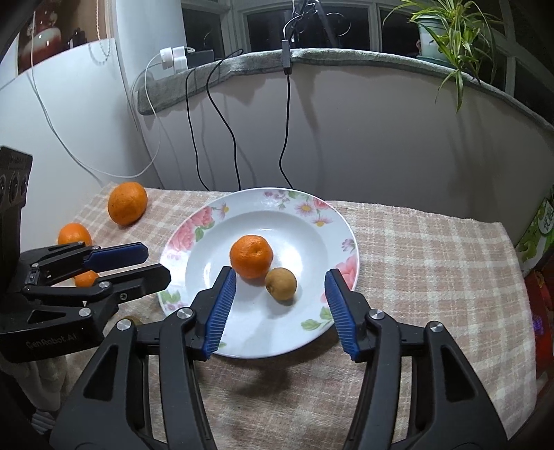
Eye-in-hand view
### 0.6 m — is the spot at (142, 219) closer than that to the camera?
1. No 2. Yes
2.

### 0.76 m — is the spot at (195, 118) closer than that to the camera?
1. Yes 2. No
1.

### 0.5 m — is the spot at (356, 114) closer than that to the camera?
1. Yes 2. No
1.

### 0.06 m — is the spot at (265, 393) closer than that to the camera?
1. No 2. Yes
1.

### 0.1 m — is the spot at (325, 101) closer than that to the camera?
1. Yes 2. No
2.

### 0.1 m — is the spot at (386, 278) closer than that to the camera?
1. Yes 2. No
2.

